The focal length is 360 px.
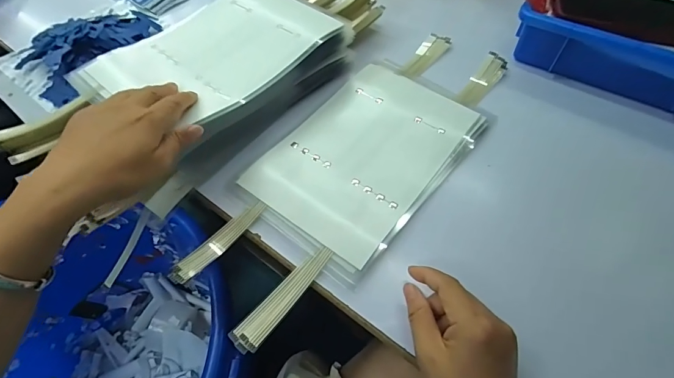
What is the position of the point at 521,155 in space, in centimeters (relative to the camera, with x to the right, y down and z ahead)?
(31.1, -5.6, 61.5)

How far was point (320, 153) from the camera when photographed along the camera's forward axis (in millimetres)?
432

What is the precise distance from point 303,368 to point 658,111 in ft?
1.837

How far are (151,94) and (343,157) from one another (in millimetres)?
208

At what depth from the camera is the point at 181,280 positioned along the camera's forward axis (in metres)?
0.342

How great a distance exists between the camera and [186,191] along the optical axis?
1.373 feet

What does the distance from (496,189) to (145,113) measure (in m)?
0.563

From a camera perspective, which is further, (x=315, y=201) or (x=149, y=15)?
(x=149, y=15)

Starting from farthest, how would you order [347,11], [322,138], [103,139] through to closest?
[347,11], [322,138], [103,139]

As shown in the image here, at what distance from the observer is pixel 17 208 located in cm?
25.4

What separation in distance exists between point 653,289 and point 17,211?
1.876 ft

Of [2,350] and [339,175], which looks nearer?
[2,350]

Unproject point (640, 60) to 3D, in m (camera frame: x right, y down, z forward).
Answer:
(0.372, -0.158, 0.447)

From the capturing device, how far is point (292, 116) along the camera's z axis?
0.471m

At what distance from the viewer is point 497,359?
26.0cm

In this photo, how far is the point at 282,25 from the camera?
0.460 meters

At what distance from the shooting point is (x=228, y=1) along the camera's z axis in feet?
1.611

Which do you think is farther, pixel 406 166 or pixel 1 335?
pixel 406 166

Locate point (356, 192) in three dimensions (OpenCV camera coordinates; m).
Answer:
(0.021, 0.004, 0.402)

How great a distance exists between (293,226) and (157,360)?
710 millimetres

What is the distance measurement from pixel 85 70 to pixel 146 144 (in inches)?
7.66

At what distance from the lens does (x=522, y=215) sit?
0.596m

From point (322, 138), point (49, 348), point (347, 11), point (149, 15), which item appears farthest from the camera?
point (49, 348)
